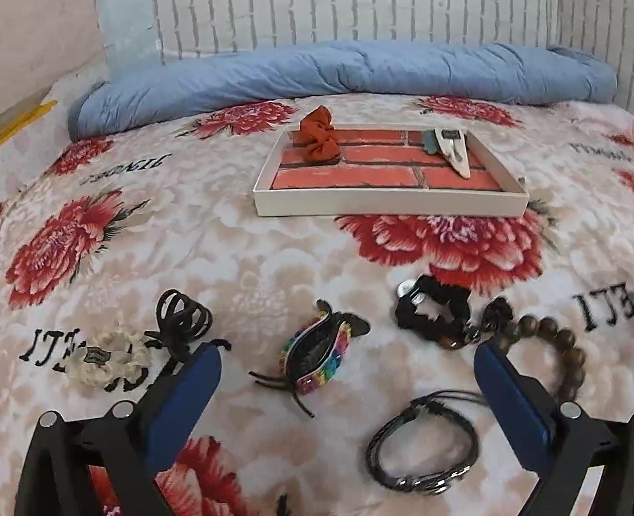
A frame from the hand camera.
Prompt: farther from camera: the spot at pixel x=228, y=168 or the rolled blue duvet located at x=346, y=74?
A. the rolled blue duvet located at x=346, y=74
B. the spot at pixel x=228, y=168
Response: A

Prompt: Which one's nearer, the white tray located at x=390, y=202 or the cream scrunchie located at x=105, y=362?
A. the cream scrunchie
B. the white tray
Response: A

Prompt: Range to the white hair clip located at x=453, y=155?
A. 224 millimeters
B. 426 millimeters
Response: B

Prompt: Estimate the camera's range to the orange scrunchie located at x=318, y=139.
A. 261 millimeters
B. 428 millimeters
Response: B

Prompt: Does the spot at pixel x=403, y=111 lie farther from the camera than the spot at pixel x=302, y=471?
A. No
B. Yes
Response: B

